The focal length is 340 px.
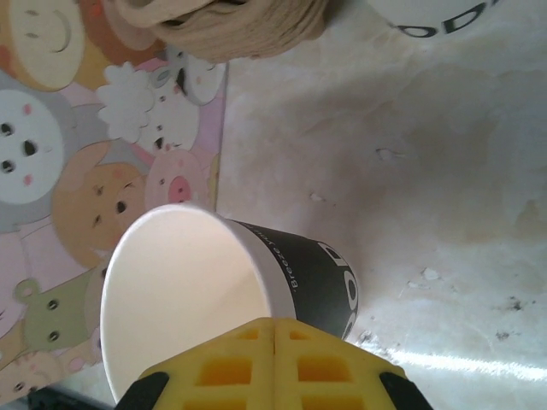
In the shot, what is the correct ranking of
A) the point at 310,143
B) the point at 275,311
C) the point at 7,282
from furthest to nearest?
the point at 310,143 → the point at 7,282 → the point at 275,311

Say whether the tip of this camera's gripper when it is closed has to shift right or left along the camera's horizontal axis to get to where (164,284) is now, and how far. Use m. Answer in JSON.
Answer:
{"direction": "left", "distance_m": 0.050}

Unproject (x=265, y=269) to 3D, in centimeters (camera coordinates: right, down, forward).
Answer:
(-0.2, 1.8, 10.1)

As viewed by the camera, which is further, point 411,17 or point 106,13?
point 106,13

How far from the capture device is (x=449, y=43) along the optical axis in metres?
0.177

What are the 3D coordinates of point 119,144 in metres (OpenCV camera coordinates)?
(-0.090, -0.037, 0.195)

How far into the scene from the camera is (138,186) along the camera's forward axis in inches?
8.27

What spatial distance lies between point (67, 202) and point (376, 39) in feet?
0.644

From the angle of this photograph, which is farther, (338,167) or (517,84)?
(338,167)

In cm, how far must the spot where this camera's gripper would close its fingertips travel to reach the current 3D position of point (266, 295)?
1.1

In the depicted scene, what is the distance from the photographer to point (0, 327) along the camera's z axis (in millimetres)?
157

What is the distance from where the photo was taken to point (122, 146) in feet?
0.649

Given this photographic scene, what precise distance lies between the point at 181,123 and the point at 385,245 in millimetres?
157

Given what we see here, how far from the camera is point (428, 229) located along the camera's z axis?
0.609ft

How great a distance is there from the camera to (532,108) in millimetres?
159

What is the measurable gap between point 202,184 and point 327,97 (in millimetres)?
112

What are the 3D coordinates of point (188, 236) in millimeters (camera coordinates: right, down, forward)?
(-37, 12, 144)

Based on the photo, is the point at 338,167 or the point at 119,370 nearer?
the point at 119,370

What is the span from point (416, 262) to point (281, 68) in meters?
0.155

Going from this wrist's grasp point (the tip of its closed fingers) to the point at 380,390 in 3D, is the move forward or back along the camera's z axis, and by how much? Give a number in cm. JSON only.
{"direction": "back", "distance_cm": 3.6}

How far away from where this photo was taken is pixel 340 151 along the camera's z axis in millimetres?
213

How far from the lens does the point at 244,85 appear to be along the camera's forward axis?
0.253 metres

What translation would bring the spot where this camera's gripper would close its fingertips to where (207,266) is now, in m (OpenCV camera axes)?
(-0.032, -0.008, 0.065)

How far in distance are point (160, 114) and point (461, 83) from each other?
17.7cm

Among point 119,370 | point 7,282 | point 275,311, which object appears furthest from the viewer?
point 7,282

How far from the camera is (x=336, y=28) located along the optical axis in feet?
0.694

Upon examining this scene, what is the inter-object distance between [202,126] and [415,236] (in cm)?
16.5
